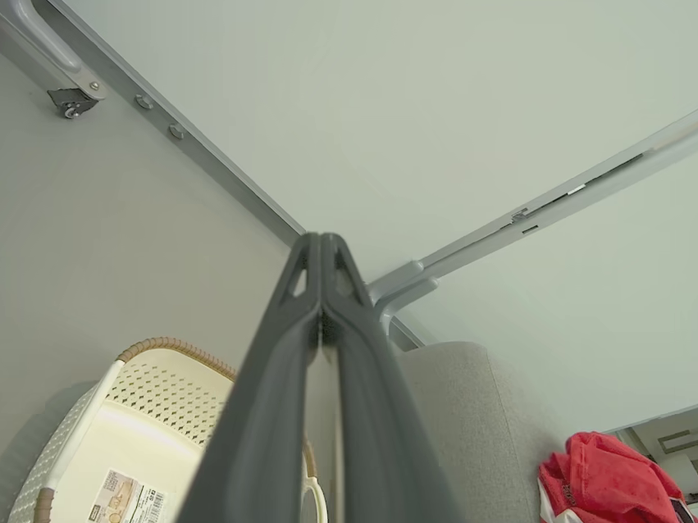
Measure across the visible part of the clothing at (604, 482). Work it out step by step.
Real size ≈ 17.4 cm
Endpoints: (538, 482), (673, 482)
Apparent size = 673 − 538 = 135 px
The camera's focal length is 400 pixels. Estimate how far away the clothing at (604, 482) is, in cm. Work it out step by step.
Depth = focal length × real size ÷ apparent size = 400 × 17.4 ÷ 135 = 51.6 cm
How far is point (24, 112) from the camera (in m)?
0.618
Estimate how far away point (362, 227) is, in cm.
91.7
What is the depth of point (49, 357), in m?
0.478
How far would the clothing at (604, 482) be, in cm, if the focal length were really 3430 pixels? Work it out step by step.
Depth = focal length × real size ÷ apparent size = 3430 × 17.4 ÷ 135 = 442.1 cm
